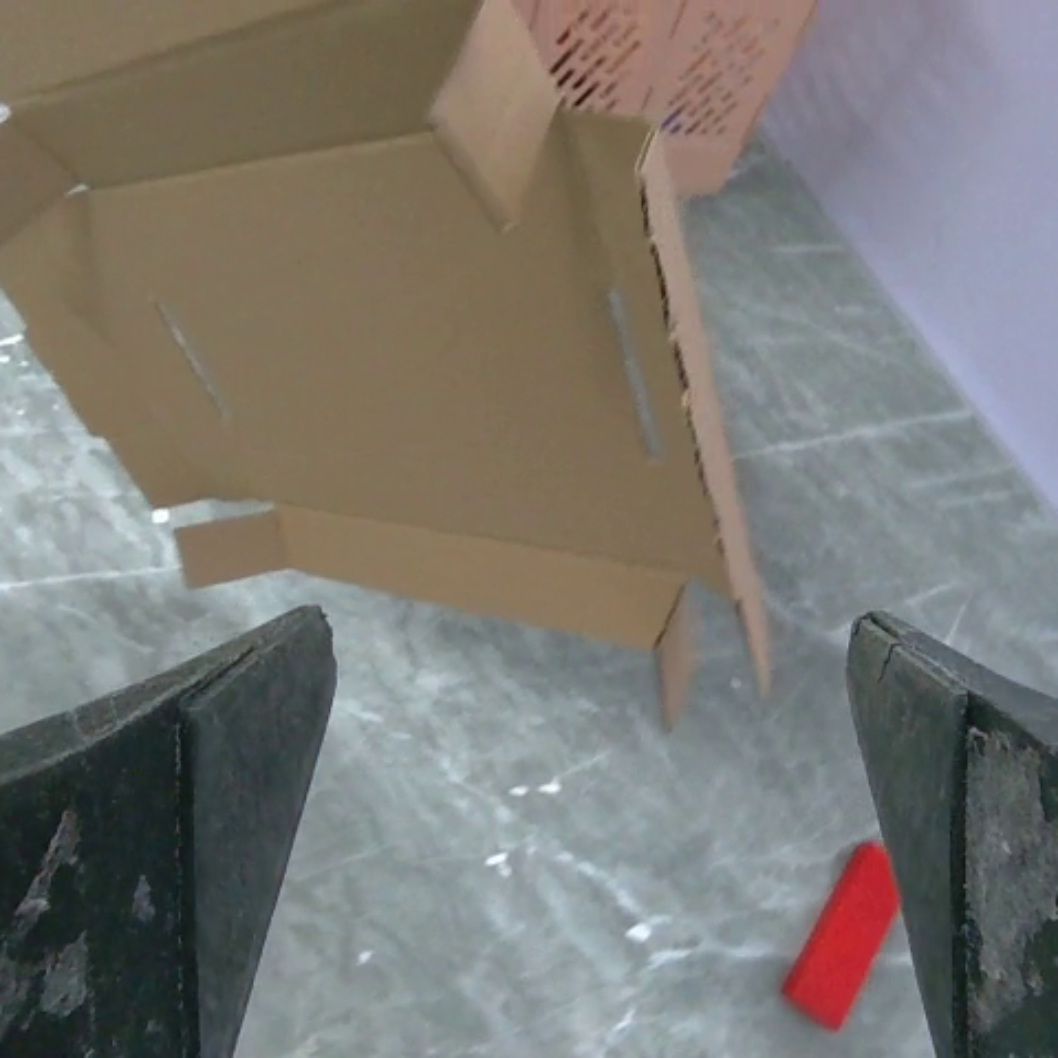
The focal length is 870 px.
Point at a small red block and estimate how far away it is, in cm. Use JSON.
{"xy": [823, 981], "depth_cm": 40.5}
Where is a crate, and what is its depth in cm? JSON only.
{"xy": [691, 65], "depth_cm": 49.5}
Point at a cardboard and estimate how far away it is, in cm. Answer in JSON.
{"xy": [314, 252], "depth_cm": 24.6}
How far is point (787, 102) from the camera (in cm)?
64.6
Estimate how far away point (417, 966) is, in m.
0.37
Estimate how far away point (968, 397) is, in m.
0.60
